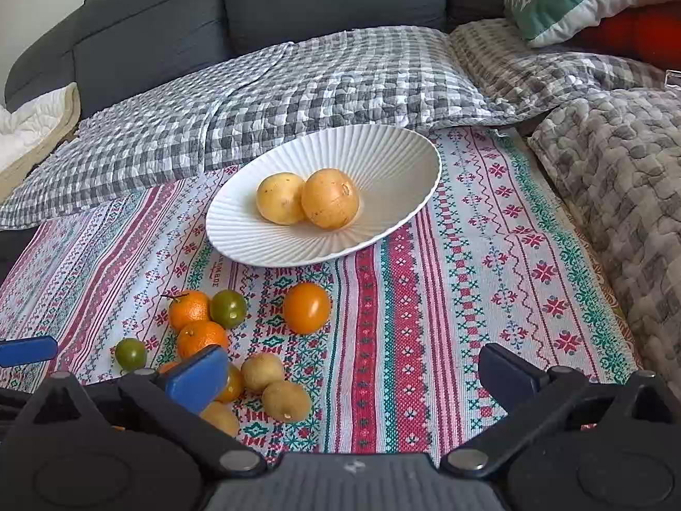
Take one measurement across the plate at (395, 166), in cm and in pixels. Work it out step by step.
Actual size ≈ 20.6 cm
Edges: (207, 234), (439, 157)
Size in pixels = √((439 - 207)² + (234 - 157)²) = 244 px
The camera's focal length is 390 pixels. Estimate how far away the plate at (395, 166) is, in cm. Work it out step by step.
Depth = focal length × actual size / size in pixels = 390 × 20.6 / 244 = 32.9 cm
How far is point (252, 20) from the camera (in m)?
0.820
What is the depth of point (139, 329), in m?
0.303
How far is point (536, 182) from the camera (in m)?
0.322
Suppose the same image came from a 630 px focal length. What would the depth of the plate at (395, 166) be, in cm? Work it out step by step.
Depth = focal length × actual size / size in pixels = 630 × 20.6 / 244 = 53.2 cm
